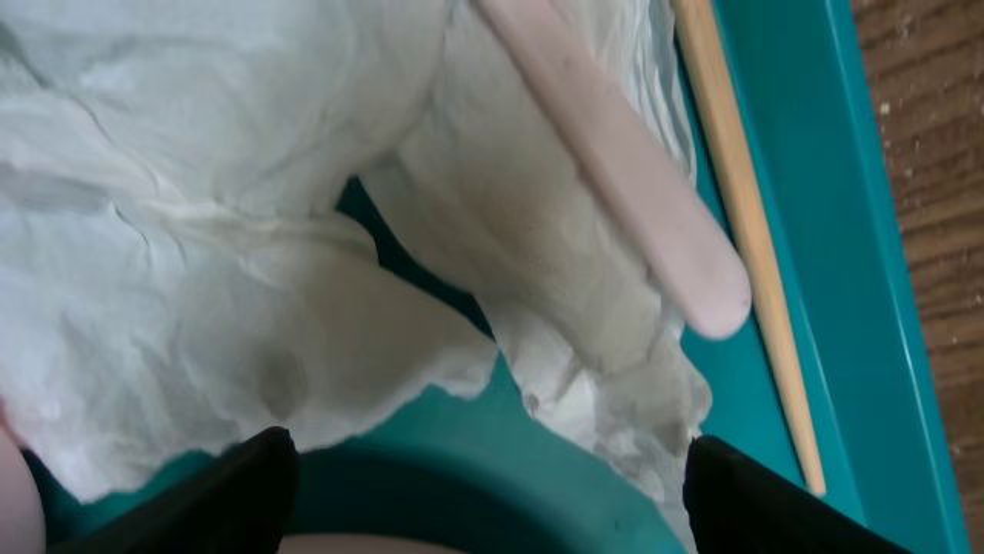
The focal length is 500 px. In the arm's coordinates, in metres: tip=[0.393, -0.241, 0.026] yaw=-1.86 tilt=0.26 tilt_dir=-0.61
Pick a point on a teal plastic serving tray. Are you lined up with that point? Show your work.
Teal plastic serving tray: pixel (463, 454)
Spot straight below the gripper: (481, 394)
Error right in the picture ≈ -0.004 m
Error up in the picture ≈ -0.018 m
Picture right, in the arm's axes = (cos(yaw), sin(yaw)) = (cos(-1.86), sin(-1.86)) = (-0.285, -0.958)
Picture up, in the arm's axes = (-sin(yaw), cos(yaw)) = (0.958, -0.285)
Move = error right * picture right + error up * picture up = -0.004 * (-0.285, -0.958) + (-0.018) * (0.958, -0.285) = (-0.016, 0.009) m
New position = tip + move = (0.393, -0.241) + (-0.016, 0.009) = (0.377, -0.232) m
Length of the move = sqrt((-0.016)^2 + 0.009^2) = 0.018 m
Lined up (within 0.02 m)? 0.018 < 0.02, so yes
